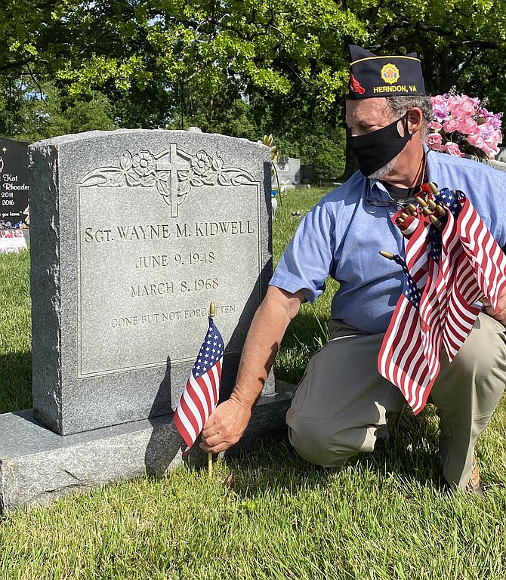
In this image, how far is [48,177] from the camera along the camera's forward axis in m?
3.11

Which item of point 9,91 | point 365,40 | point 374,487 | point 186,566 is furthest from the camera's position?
point 9,91

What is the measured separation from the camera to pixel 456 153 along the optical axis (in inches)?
179

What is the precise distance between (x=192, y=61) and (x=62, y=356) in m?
15.2

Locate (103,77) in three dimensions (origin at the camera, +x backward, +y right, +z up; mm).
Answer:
(-17422, -3653, 5207)

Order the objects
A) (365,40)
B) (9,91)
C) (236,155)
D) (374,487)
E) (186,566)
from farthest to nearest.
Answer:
(9,91) > (365,40) > (236,155) > (374,487) > (186,566)

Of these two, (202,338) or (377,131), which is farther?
(202,338)

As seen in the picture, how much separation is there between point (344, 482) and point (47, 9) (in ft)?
61.8

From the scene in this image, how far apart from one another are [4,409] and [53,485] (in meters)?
1.07

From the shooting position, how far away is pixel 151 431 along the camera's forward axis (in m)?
3.31

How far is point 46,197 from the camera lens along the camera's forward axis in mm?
3150

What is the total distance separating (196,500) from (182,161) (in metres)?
1.57

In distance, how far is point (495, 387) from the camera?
285cm

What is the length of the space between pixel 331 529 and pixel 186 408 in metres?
0.83

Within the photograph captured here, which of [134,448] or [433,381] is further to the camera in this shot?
[134,448]

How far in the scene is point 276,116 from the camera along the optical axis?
2461cm

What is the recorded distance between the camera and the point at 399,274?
10.2 feet

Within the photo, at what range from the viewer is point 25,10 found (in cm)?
1834

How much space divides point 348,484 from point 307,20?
15.7m

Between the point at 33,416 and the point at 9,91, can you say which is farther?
the point at 9,91

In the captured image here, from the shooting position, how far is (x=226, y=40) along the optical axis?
1675 centimetres

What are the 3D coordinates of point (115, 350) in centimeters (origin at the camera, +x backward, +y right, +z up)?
(-335, -65, -29)

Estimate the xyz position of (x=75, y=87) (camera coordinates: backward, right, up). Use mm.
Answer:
(-17281, -4303, 4926)
